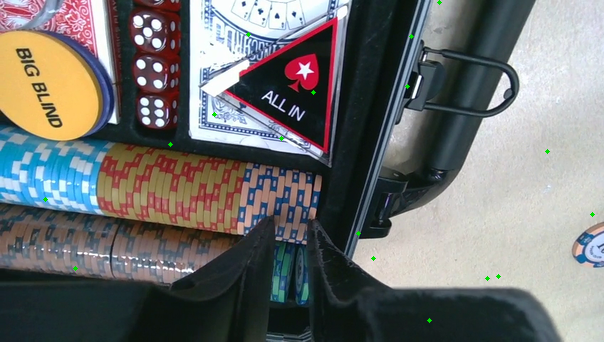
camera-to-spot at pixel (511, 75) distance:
14 cm
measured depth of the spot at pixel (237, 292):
7 cm
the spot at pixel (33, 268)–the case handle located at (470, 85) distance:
25 cm
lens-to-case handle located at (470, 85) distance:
14 cm
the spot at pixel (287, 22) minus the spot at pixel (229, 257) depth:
3 cm
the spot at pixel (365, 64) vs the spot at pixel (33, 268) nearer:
the spot at pixel (365, 64)
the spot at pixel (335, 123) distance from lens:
14 cm
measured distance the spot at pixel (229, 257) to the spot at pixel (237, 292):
3 cm
